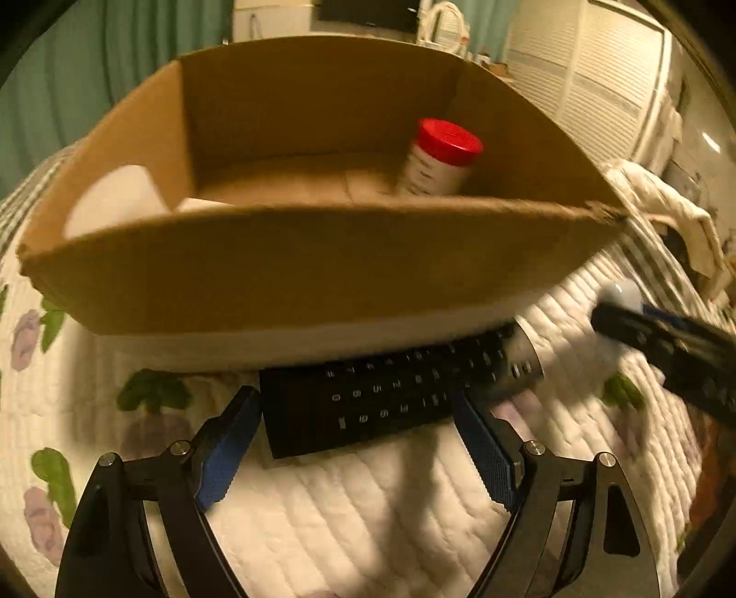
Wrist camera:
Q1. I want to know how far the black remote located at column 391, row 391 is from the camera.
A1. The black remote located at column 391, row 391 sits about 11.7 centimeters away.

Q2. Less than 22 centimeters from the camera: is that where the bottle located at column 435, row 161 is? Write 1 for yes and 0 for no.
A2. 1

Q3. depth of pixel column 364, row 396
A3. Looks like 11.5 centimeters.

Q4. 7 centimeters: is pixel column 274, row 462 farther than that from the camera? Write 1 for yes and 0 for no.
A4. 1

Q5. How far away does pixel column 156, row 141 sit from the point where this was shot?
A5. 10.2 centimeters or so.

